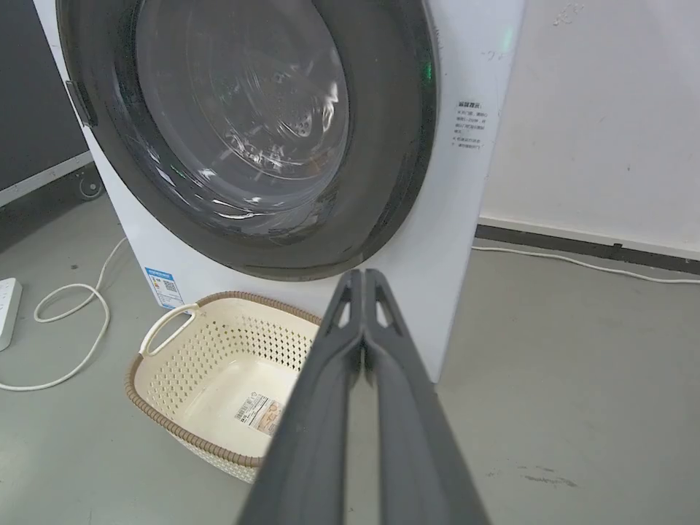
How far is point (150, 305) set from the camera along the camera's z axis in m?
0.83

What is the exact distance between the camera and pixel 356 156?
0.39m

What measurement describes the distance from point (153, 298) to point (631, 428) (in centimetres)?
100.4

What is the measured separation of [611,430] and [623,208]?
1.787 ft

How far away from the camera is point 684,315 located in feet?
2.54

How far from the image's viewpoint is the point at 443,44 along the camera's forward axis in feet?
1.07

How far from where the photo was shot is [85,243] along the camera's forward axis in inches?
41.74

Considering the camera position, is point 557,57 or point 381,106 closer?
point 381,106

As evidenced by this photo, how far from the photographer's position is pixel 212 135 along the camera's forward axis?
52.5cm

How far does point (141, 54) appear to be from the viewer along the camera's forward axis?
45.6 cm

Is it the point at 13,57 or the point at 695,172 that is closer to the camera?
the point at 695,172

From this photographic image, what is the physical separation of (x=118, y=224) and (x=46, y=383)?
0.61 metres

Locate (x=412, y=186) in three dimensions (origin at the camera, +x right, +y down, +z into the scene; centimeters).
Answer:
(6.4, -7.9, 36.9)

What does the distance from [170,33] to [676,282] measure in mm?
1170

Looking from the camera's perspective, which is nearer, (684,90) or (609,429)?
(609,429)

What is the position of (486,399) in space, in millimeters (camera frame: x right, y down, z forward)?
(245, 246, 635)

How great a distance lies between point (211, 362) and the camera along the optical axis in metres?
0.66

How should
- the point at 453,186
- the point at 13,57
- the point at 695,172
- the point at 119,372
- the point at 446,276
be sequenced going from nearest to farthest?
1. the point at 453,186
2. the point at 446,276
3. the point at 119,372
4. the point at 695,172
5. the point at 13,57

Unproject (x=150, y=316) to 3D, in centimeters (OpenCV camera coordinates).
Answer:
(-45.1, 12.3, 80.5)

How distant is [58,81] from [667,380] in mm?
1714

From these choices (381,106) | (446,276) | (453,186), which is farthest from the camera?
(446,276)

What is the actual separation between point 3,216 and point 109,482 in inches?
46.37

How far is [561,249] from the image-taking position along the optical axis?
3.129 ft
